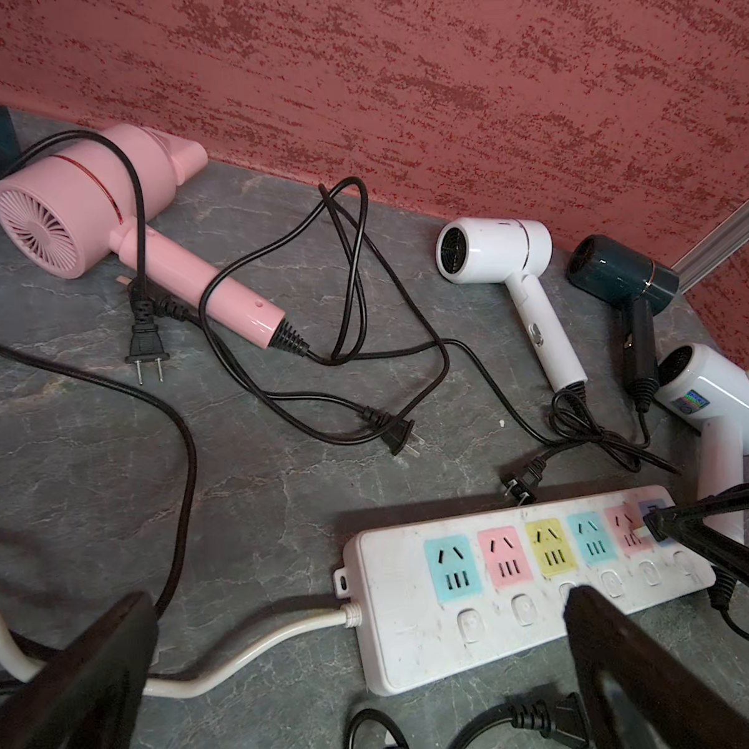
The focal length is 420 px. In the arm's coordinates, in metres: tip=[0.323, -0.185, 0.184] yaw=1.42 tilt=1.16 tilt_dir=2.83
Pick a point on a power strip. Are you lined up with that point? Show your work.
Power strip: at (457, 586)
Spot straight below the gripper: (245, 675)
Gap right in the image: about 0.116 m
Gap up in the image: about 0.043 m
Image right, in the arm's axes = (cos(yaw), sin(yaw)) = (cos(1.42), sin(1.42)) = (0.150, 0.989)
Image up, in the arm's axes = (-sin(yaw), cos(yaw)) = (-0.989, 0.150)
Move = gap right * image right + gap up * image up = 0.116 * (0.150, 0.989) + 0.043 * (-0.989, 0.150) = (-0.025, 0.121) m
New position = tip + move = (0.323, -0.185) + (-0.025, 0.121) = (0.298, -0.064) m
Length of the move = sqrt((-0.025)^2 + 0.121^2) = 0.124 m
Lined up (within 0.02 m)? 0.124 >= 0.02, so no
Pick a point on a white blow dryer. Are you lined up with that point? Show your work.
White blow dryer: at (490, 251)
Spot straight below the gripper: (245, 675)
Gap right in the image: about 0.188 m
Gap up in the image: about 0.345 m
Image right, in the arm's axes = (cos(yaw), sin(yaw)) = (cos(1.42), sin(1.42)) = (0.150, 0.989)
Image up, in the arm's axes = (-sin(yaw), cos(yaw)) = (-0.989, 0.150)
Move = gap right * image right + gap up * image up = 0.188 * (0.150, 0.989) + 0.345 * (-0.989, 0.150) = (-0.313, 0.238) m
New position = tip + move = (0.323, -0.185) + (-0.313, 0.238) = (0.010, 0.053) m
Length of the move = sqrt((-0.313)^2 + 0.238^2) = 0.393 m
Lined up (within 0.02 m)? 0.393 >= 0.02, so no
